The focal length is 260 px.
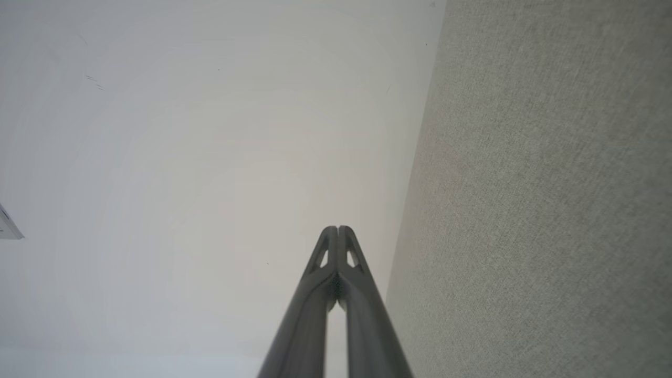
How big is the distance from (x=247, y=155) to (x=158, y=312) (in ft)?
1.65

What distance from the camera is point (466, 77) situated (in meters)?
0.24

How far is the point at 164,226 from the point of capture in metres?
0.57

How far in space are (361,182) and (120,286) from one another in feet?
2.09

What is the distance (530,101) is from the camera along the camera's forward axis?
16.1 cm

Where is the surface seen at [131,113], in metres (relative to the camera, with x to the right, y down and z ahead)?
(-0.372, -0.135, 0.466)

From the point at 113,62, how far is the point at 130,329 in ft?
2.19

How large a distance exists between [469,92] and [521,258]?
148 mm

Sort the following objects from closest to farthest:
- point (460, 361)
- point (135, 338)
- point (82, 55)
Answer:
point (460, 361) < point (82, 55) < point (135, 338)

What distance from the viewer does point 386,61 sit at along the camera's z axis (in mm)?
485

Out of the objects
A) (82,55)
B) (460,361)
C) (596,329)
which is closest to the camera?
(596,329)

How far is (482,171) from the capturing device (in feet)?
0.69

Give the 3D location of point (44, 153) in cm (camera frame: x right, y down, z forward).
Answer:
(-55.5, -6.4, 47.1)

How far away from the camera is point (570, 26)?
0.13 meters

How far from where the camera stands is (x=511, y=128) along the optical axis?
17.8cm

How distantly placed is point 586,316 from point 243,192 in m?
0.54

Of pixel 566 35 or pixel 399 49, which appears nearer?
pixel 566 35

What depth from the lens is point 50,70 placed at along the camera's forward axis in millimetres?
415

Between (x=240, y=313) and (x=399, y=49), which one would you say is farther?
(x=240, y=313)

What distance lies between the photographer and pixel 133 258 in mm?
594

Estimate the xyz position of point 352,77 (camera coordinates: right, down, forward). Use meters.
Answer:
(0.033, -0.206, 0.489)

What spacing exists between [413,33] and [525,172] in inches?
16.37

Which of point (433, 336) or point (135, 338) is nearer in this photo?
point (433, 336)
